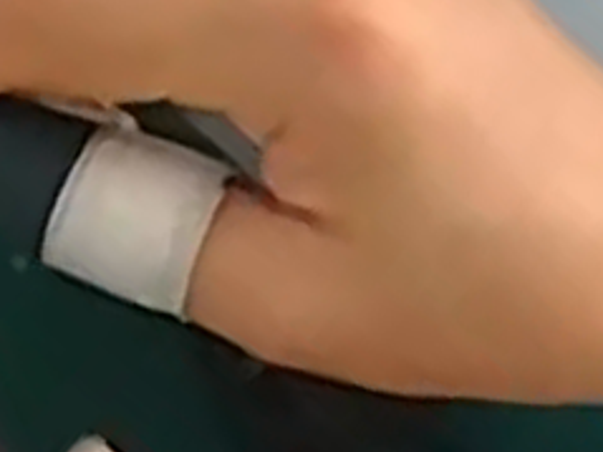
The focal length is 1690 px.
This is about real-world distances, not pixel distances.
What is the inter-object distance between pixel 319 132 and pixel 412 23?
2.0cm

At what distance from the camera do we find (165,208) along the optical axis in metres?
0.243

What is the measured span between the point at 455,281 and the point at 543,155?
0.073 ft

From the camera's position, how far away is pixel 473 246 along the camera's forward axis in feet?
0.781

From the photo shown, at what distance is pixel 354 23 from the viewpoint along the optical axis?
0.221 m

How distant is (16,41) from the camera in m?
0.233

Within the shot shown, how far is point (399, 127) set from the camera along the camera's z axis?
0.228 meters

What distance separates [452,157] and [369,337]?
0.032m

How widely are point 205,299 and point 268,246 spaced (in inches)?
0.49

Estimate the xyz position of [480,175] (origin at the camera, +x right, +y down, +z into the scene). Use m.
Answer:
(0.025, -0.007, 0.233)

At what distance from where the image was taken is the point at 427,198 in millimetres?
233

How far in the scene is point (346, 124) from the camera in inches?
9.00

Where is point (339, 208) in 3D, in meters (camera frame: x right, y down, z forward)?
(0.005, -0.002, 0.236)

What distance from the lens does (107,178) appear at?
24.4cm

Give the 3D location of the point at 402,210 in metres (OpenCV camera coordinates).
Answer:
(0.014, -0.002, 0.234)

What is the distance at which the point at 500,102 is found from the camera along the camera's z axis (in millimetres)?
238

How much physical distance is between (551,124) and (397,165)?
0.029m
